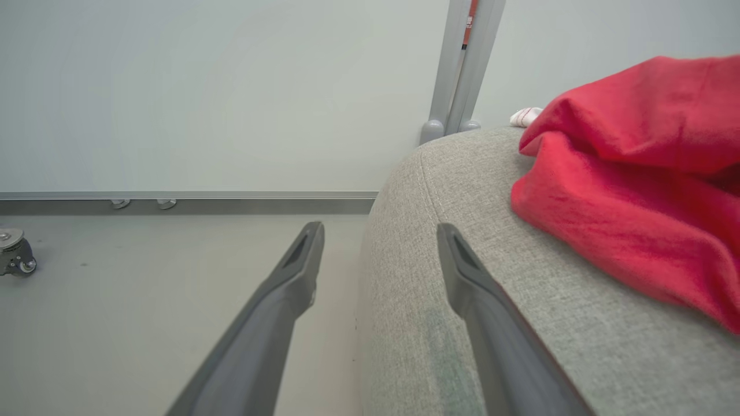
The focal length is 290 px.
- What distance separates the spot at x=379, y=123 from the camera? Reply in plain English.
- In this image, the depth of the spot at x=379, y=123 is roughly 0.496 metres.
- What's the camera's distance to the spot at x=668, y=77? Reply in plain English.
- The spot at x=668, y=77 is at a depth of 0.114 metres.
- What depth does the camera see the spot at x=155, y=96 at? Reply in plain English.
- The estimated depth of the spot at x=155, y=96 from the camera is 0.440 metres.
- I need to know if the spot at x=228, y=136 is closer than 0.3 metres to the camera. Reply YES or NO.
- NO
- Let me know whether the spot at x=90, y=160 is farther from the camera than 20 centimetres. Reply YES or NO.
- YES
